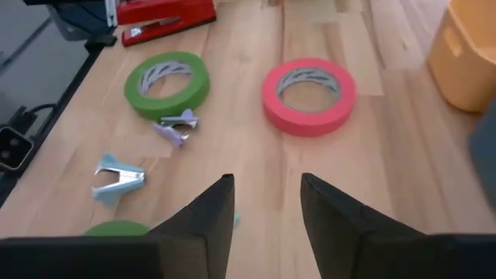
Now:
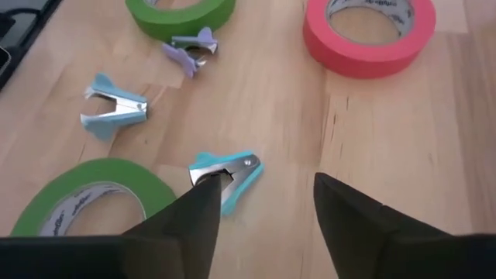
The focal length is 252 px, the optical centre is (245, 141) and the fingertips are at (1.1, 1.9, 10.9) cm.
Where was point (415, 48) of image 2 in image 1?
[343, 112]
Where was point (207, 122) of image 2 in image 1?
[192, 183]
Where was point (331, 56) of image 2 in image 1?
[284, 123]
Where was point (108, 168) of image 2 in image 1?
[113, 228]
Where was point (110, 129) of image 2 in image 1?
[115, 197]
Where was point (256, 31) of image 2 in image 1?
[226, 108]
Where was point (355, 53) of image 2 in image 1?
[301, 120]
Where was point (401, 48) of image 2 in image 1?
[334, 113]
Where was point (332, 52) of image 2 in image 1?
[284, 121]
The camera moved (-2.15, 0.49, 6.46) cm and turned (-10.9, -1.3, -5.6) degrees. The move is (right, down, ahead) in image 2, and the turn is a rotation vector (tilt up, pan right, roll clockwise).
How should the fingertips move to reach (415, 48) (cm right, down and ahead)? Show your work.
Match in image 1: (343, 112)
Lens distortion: small
Corrected for the turn = (343, 112) rotated by (10.9, 1.3, 5.6) degrees = (358, 72)
Shift in x = 358 - 415 = -57 px
Pixels from centre = 358 - 245 = 113 px
Depth = (focal length * move right - pixels from centre * move ahead) / shift = (252 * (-2.15) - 113 * 6.46) / (-57) = (-541.8 - 729.98) / (-57) = -1271.78 / (-57) = 22.3 cm
Right of the camera: about 15.2 cm
Down from the camera: about -8.3 cm
Offset = (right, down, depth) - fingertips = (15.2, -8.3, 22.3) - (1.1, 1.9, 10.9) = (14.1, -10.2, 11.4) cm
Is that point where the fingertips would close? no
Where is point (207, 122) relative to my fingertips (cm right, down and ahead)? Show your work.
Match in image 1: (192, 183)
Lens distortion: small
Corrected for the turn = (192, 183) rotated by (10.9, 1.3, 5.6) degrees = (197, 130)
Shift in x = 197 - 207 = -10 px
Pixels from centre = 197 - 245 = -48 px
Depth = (focal length * move right - pixels from centre * move ahead) / shift = (252 * (-2.15) - (-48) * 6.46) / (-10) = (-541.8 - (-310.08)) / (-10) = -231.72 / (-10) = 23.2 cm
Right of the camera = (x - centre x) * depth / focal length = (207 - 245) * 23.2 / 252 = -3.5 cm
Down from the camera = (y - centre y) * depth / focal length = (122 - 141) * 23.2 / 252 = -1.7 cm
Offset = (right, down, depth) - fingertips = (-3.5, -1.7, 23.2) - (1.1, 1.9, 10.9) = (-4.6, -3.6, 12.3) cm
Is that point where the fingertips would close? no
